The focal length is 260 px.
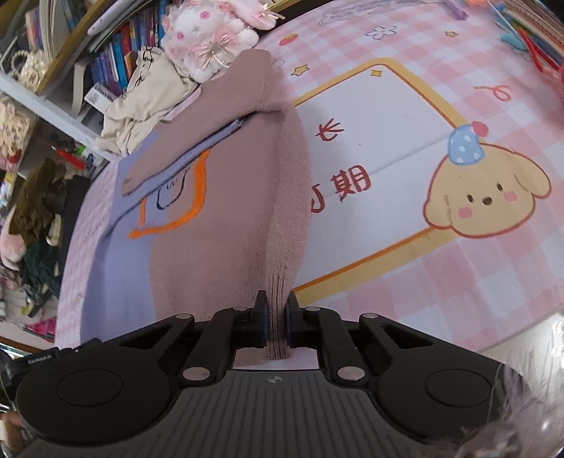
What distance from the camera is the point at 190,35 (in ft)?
1.195

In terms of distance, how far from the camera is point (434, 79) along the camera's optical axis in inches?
6.97

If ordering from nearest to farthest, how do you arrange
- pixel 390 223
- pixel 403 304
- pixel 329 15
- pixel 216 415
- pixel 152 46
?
pixel 216 415 < pixel 403 304 < pixel 390 223 < pixel 329 15 < pixel 152 46

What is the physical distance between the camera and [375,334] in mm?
72

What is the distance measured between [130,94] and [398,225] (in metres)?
0.651

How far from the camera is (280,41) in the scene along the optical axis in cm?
36.9

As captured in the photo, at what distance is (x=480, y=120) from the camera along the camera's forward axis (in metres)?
0.141

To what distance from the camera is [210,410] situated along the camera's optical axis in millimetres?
45

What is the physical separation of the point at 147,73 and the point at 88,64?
0.670 feet

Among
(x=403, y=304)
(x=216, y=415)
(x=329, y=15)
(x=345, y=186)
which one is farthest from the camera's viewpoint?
(x=329, y=15)

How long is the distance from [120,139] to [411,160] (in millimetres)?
631

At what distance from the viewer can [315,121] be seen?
0.771 feet

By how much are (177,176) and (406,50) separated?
316 millimetres

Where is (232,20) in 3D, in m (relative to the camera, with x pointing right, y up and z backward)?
(-0.073, 0.398, -0.364)

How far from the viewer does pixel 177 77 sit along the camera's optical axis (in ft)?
1.469

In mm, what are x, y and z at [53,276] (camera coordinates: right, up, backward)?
(-669, -125, -590)

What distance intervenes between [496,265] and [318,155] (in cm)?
16.3

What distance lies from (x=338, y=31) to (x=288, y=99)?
170 mm

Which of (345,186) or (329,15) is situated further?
(329,15)

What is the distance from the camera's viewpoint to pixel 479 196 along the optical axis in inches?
5.09

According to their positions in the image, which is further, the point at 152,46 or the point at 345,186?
the point at 152,46

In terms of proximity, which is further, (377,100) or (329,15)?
(329,15)

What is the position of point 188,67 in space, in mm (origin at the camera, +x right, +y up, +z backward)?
(-171, 340, -434)
